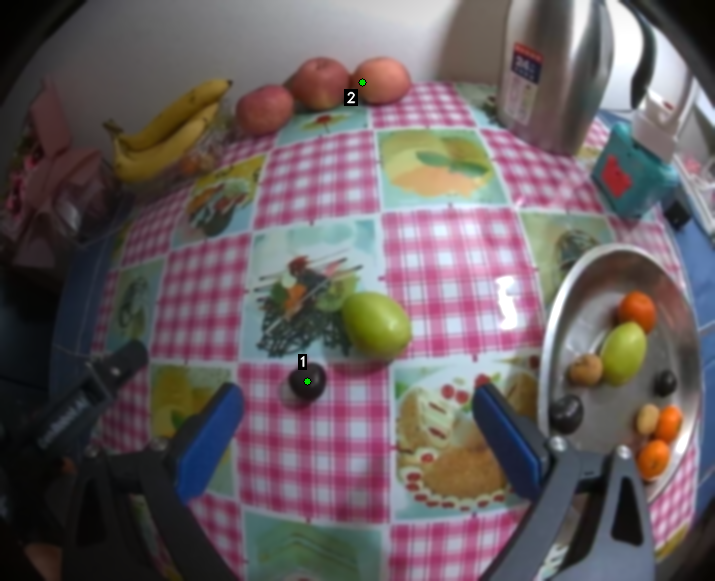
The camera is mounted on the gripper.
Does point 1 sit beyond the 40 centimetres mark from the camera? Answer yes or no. no
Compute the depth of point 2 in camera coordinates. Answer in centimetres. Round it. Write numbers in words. twenty-five centimetres
